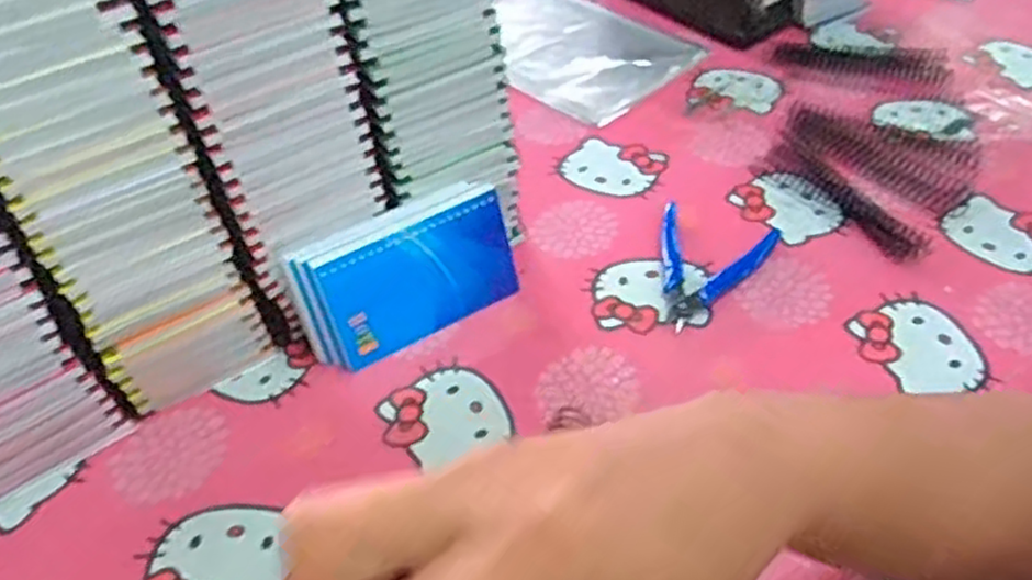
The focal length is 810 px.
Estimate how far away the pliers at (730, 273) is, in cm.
57.4
